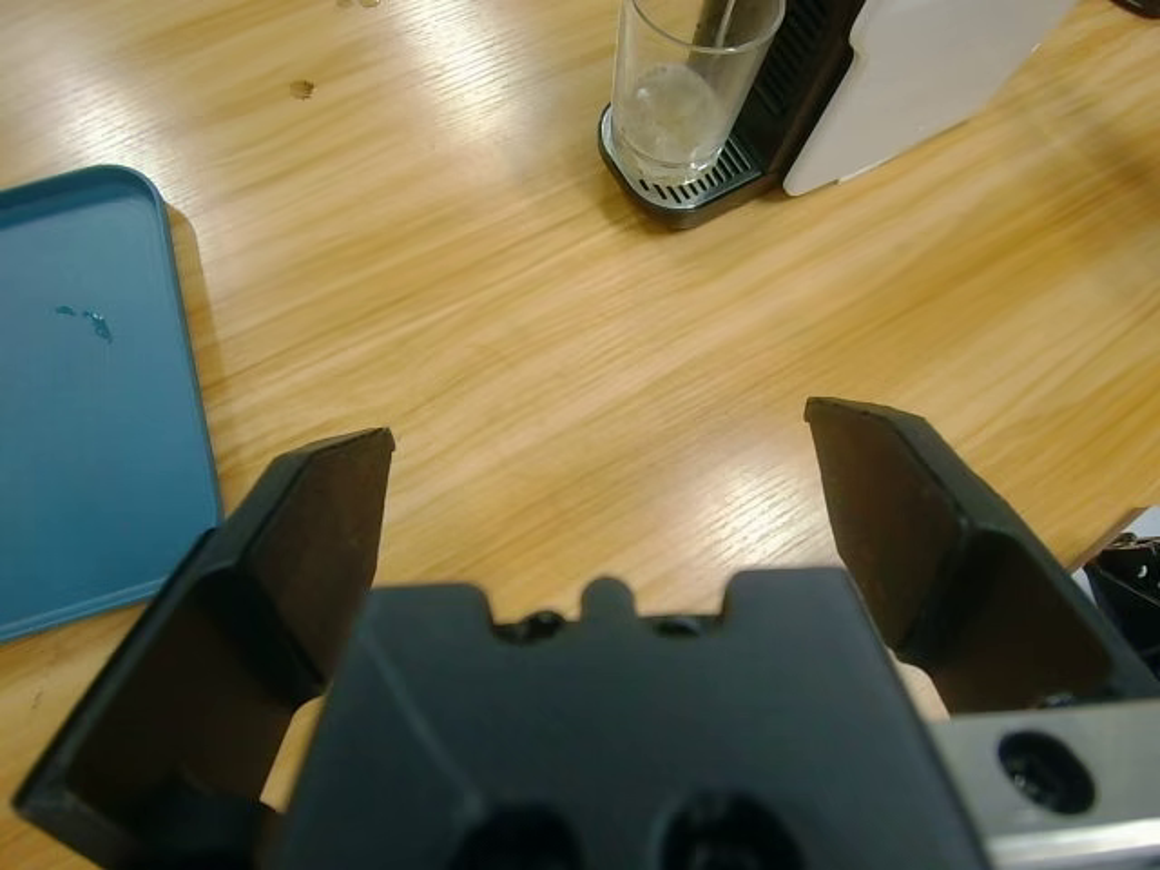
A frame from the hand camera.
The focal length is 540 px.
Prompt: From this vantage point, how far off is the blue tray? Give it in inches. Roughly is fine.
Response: 10 inches

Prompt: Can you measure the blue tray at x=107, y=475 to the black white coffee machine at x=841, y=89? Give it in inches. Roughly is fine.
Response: 16 inches

